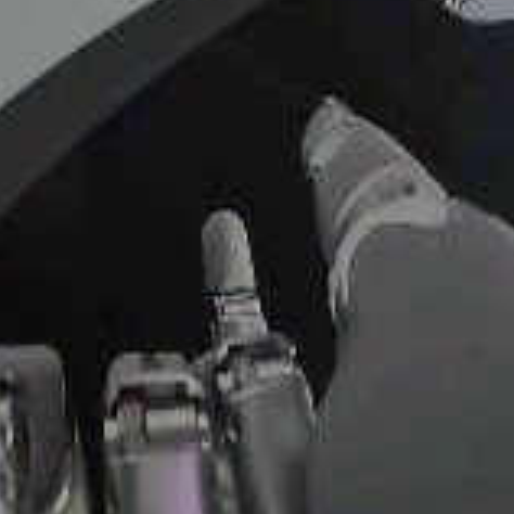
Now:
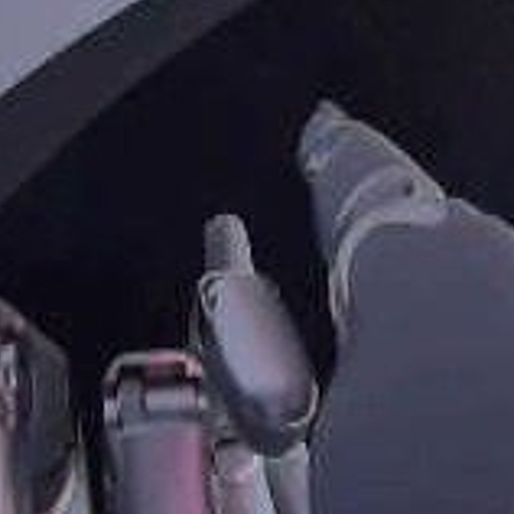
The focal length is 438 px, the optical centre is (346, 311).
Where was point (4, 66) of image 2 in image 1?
[23, 64]
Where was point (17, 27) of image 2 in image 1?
[37, 26]
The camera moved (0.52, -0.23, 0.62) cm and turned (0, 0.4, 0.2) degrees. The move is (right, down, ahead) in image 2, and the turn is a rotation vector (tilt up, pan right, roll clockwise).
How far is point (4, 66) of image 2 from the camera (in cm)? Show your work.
Match in image 1: (23, 64)
Lens distortion: too large to triangulate
Estimated depth ≈ 16.9 cm
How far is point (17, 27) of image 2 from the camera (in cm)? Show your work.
Match in image 1: (37, 26)
Lens distortion: too large to triangulate
Estimated depth ≈ 16.0 cm
